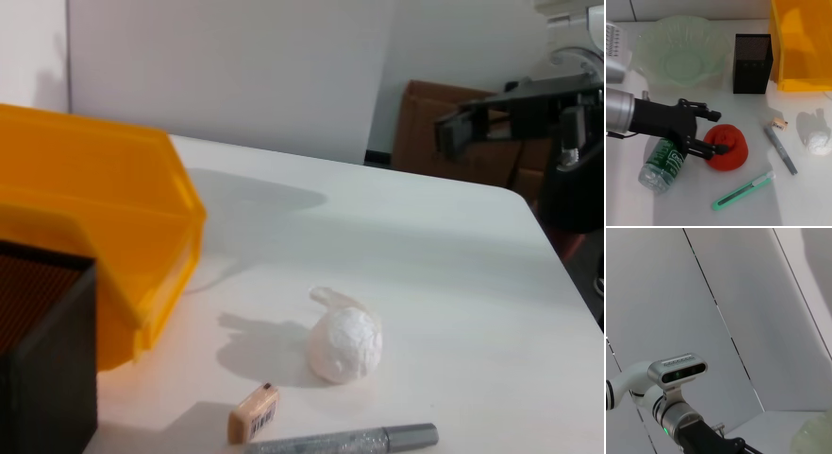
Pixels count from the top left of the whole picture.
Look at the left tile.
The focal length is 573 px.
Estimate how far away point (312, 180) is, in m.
0.672
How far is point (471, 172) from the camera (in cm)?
261.2
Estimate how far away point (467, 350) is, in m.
0.427
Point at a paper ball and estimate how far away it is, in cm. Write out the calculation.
Pixel: (347, 346)
Endpoints: (342, 385), (347, 297)
Apparent size = sqrt((347 - 342)^2 + (385 - 297)^2) = 88 px
Real size ≈ 5.8 cm
Depth = focal length * real size / apparent size = 573 * 5.8 / 88 = 37.8 cm
